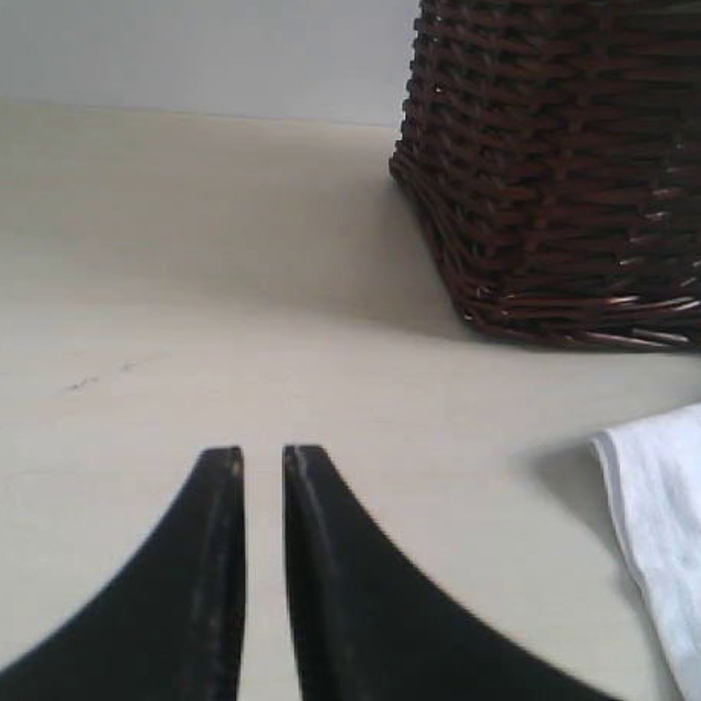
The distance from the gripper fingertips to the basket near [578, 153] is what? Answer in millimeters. I estimate 291 mm.
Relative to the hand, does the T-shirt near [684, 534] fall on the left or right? Hmm, right.
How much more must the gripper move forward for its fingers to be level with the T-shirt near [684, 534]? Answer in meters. 0.154 m.
